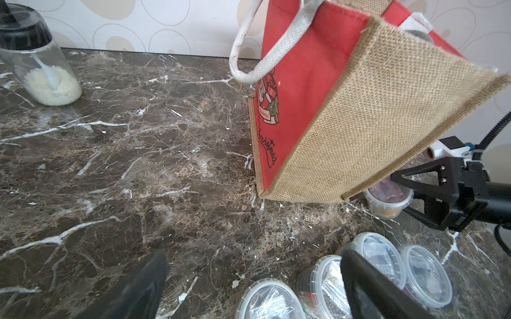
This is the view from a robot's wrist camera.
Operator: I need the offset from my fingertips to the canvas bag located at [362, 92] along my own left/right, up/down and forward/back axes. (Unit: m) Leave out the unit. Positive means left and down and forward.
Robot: (-0.099, -0.066, 0.107)
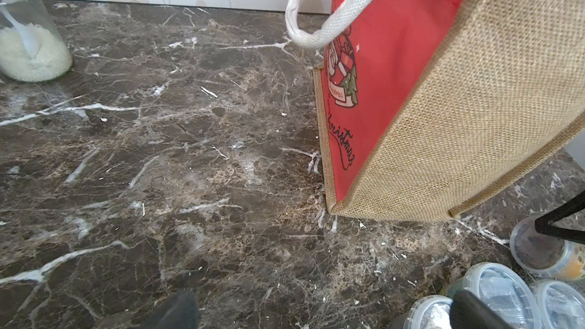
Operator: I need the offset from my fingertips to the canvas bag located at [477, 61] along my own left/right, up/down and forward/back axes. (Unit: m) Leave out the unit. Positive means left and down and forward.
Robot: (-0.098, -0.065, 0.111)
